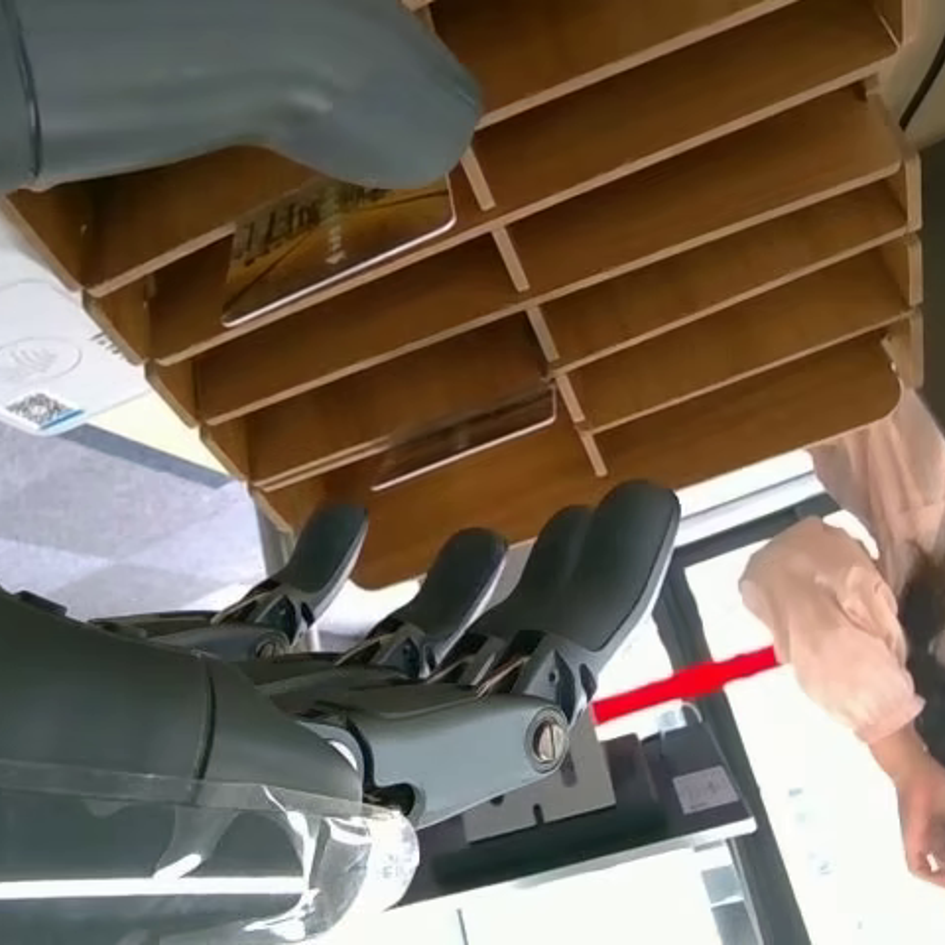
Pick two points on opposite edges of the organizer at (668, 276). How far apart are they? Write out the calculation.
Actual span ≈ 20.1 cm
Edges: (150, 375), (896, 130)
Apparent span = √((896 - 150)² + (375 - 130)²) = 785 px
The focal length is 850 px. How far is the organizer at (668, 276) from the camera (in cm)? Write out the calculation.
Distance = focal length · actual span / apparent span = 850 · 20.1 / 785 = 21.8 cm
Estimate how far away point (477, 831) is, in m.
1.102
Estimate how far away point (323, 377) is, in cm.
23.2
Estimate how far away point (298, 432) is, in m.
0.260
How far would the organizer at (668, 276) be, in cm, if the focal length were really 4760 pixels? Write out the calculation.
Distance = focal length · actual span / apparent span = 4760 · 20.1 / 785 = 121.9 cm
